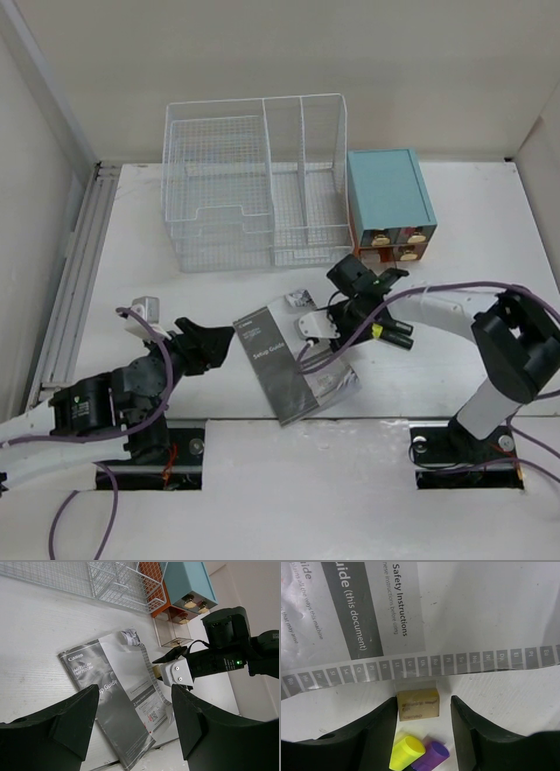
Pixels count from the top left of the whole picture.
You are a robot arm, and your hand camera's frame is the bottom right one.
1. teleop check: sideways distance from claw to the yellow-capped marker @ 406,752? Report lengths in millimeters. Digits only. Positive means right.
-17
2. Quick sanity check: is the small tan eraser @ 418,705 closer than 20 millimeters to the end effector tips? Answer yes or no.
yes
